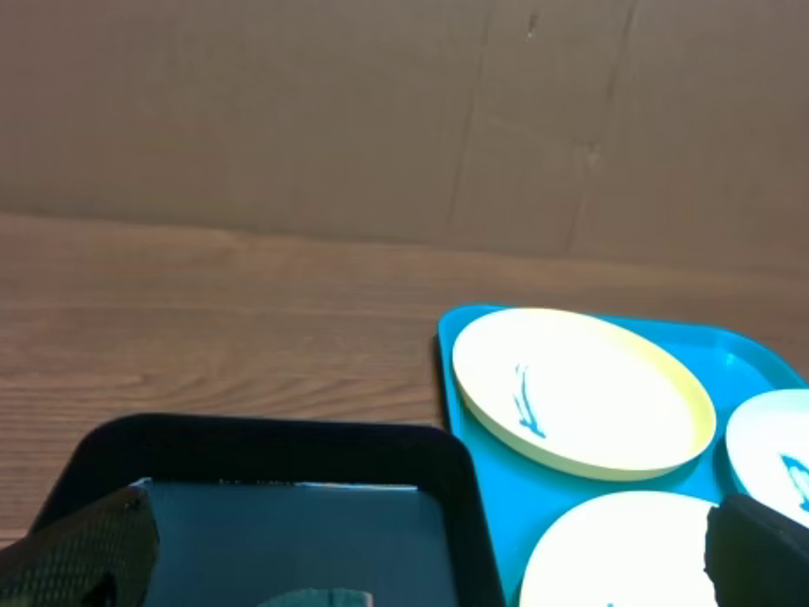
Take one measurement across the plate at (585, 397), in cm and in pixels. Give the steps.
Physical size ≈ 18.3 cm
Opposite edges: (453, 352), (712, 438)
Apparent size = √((712 − 453)² + (438 − 352)²) = 273 px
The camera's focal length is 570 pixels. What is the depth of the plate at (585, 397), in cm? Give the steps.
Distance from the camera = focal length × physical size / apparent size = 570 × 18.3 / 273 = 38.2 cm
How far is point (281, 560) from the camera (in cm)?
26.6
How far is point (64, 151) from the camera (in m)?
0.526
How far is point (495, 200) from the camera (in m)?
0.620
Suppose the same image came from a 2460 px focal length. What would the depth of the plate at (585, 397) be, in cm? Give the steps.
Distance from the camera = focal length × physical size / apparent size = 2460 × 18.3 / 273 = 164.9 cm
